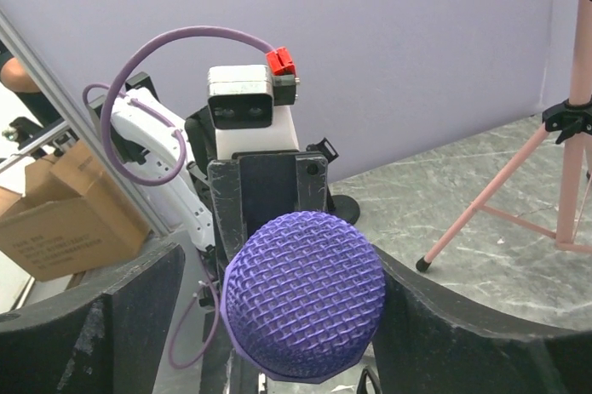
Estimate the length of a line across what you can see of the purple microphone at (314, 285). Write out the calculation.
Actual size ≈ 4.8 cm
Edges: (254, 364), (356, 230)
Size in pixels = √((356 − 254)² + (364 − 230)²) = 168 px
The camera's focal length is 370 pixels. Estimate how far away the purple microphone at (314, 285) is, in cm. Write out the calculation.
Distance from the camera = focal length × actual size / size in pixels = 370 × 4.8 / 168 = 10.6 cm
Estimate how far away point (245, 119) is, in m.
0.250
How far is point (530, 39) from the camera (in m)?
0.792
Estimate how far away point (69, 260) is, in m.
1.003
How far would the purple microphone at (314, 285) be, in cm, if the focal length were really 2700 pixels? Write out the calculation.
Distance from the camera = focal length × actual size / size in pixels = 2700 × 4.8 / 168 = 77.1 cm
